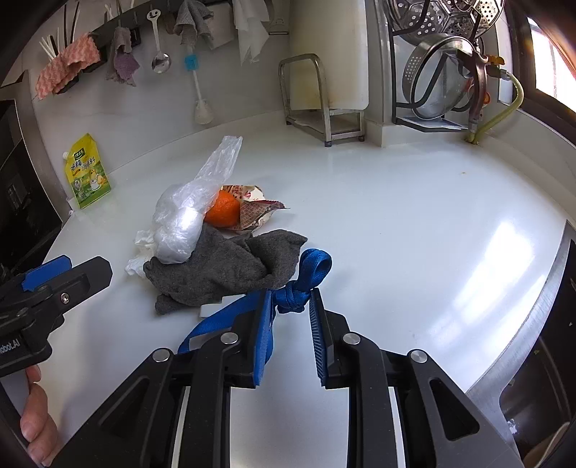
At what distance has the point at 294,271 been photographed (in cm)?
15.9

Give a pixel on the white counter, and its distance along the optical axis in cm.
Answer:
(414,216), 19.8 cm

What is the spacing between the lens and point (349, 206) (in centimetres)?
22.1

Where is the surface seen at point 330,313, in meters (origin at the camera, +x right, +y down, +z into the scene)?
(0.018, 0.030, 0.093)

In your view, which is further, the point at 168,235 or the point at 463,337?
the point at 168,235

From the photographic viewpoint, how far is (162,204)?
16.7 cm

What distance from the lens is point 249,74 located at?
0.39 m

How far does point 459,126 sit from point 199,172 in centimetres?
44.3

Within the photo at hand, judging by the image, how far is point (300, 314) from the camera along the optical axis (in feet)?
0.47

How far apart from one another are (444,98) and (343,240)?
0.38 metres

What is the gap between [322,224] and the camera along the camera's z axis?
0.21 metres

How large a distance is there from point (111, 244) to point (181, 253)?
0.19 meters

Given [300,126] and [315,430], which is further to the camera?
[300,126]

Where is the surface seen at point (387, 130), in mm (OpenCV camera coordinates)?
(165, -195, 311)

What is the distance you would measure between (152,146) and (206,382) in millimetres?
560

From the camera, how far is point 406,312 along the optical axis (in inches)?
5.16

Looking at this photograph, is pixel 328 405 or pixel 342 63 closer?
pixel 328 405

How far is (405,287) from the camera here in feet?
0.48
